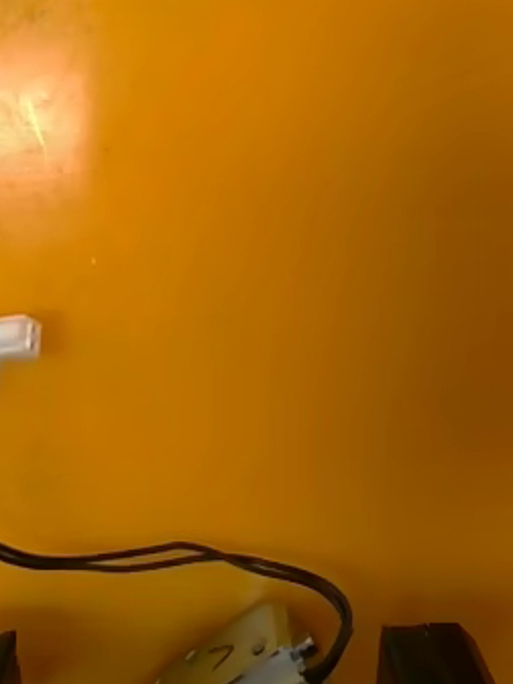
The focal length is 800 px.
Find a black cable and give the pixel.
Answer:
(340, 628)

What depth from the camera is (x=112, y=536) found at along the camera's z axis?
0.346ft

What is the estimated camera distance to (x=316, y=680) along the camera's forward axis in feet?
0.328

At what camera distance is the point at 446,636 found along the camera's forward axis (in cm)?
9.8

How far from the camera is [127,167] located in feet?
0.306

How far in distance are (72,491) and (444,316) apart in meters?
0.052

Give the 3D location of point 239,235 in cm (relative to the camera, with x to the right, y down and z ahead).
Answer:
(-0.2, -1.3, 9.7)

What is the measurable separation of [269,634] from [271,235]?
0.050m

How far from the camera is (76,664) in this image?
0.360 feet

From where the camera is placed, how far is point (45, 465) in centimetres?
10.2

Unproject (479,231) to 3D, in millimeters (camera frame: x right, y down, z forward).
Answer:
(27, -14, 99)

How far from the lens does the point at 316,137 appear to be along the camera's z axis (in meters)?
0.094

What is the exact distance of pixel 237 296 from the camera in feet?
0.323
